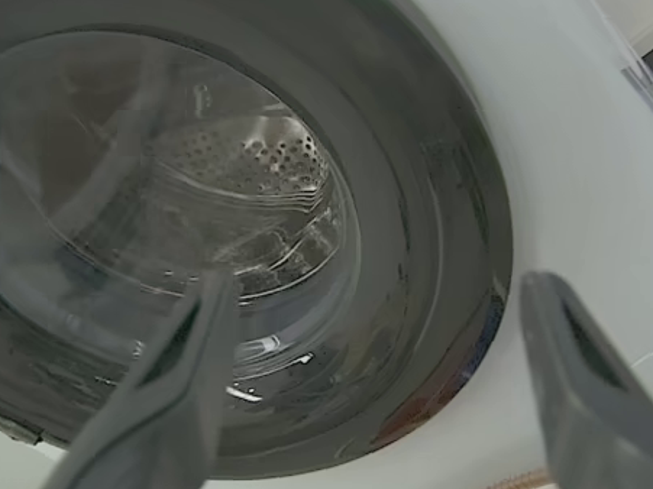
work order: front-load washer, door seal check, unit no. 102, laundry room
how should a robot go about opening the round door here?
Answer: grip it by the edge or handle and pull it gently so the hinge isn't strained.
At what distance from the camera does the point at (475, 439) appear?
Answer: 61.8 cm
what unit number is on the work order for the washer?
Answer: unit no. 102
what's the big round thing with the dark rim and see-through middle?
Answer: a washing machine door
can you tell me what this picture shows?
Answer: a close-up of a white front-loading washing machine with its round glass door, seen between two grey gripper fingers.
